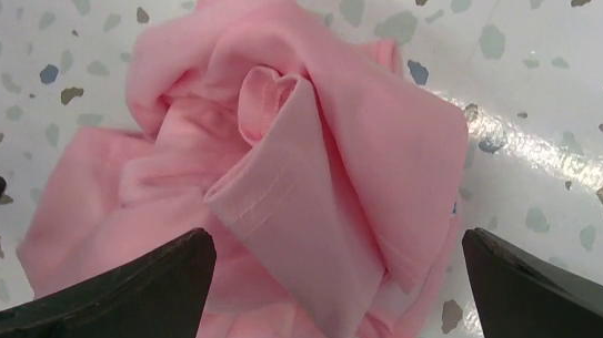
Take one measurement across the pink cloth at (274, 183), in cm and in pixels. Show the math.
Real size ≈ 18.2 cm
Endpoints: (140, 126), (449, 257)
Size in pixels = sqrt((449 - 140)^2 + (257 - 126)^2) = 336 px
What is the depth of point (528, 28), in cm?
23.2
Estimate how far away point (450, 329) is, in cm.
25.6
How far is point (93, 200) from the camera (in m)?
0.212
